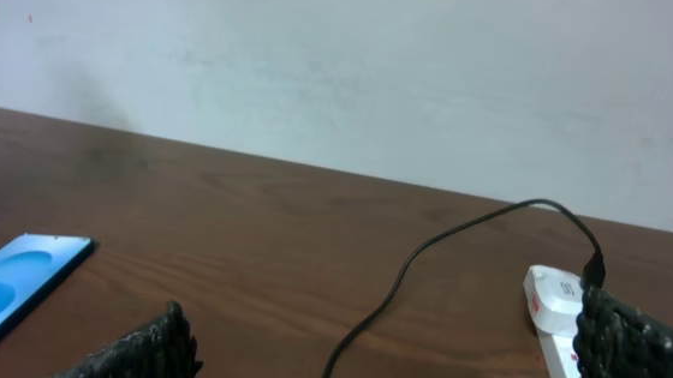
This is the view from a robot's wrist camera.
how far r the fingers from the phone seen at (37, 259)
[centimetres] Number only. 41.5
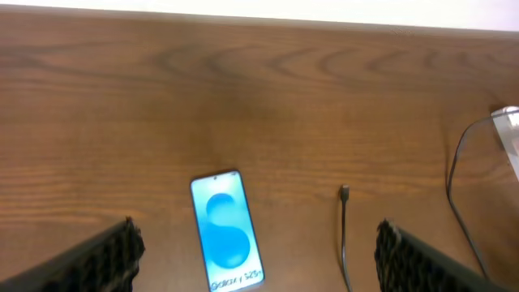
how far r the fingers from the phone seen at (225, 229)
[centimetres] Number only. 28.5
